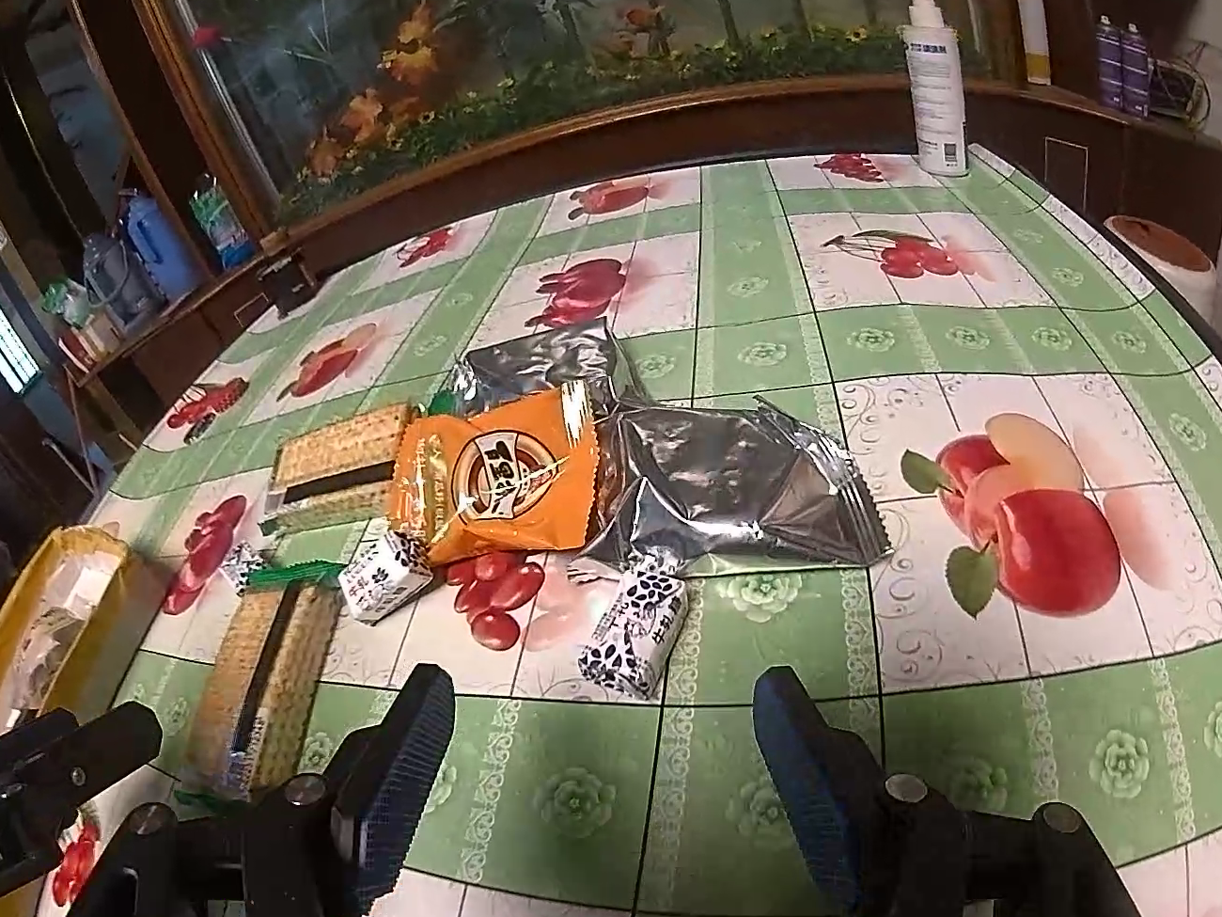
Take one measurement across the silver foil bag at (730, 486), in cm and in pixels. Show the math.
True size ≈ 8.5 cm
Edges: (601, 491), (864, 482)
Size in pixels = √((864 - 601)² + (491 - 482)²) = 263 px
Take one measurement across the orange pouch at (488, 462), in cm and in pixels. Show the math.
True size ≈ 5.1 cm
Edges: (479, 414), (507, 550)
Size in pixels = √((507 - 479)² + (550 - 414)²) = 139 px
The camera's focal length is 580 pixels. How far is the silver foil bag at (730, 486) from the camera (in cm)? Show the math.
Depth = focal length × true size / size in pixels = 580 × 8.5 / 263 = 18.7 cm
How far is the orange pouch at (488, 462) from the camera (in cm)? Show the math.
Depth = focal length × true size / size in pixels = 580 × 5.1 / 139 = 21.3 cm
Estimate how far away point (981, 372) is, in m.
0.201
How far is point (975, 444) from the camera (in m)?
0.179
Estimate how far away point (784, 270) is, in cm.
29.4
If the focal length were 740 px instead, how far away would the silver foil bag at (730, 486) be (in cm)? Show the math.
Depth = focal length × true size / size in pixels = 740 × 8.5 / 263 = 23.9 cm
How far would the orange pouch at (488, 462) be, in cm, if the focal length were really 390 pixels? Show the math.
Depth = focal length × true size / size in pixels = 390 × 5.1 / 139 = 14.3 cm
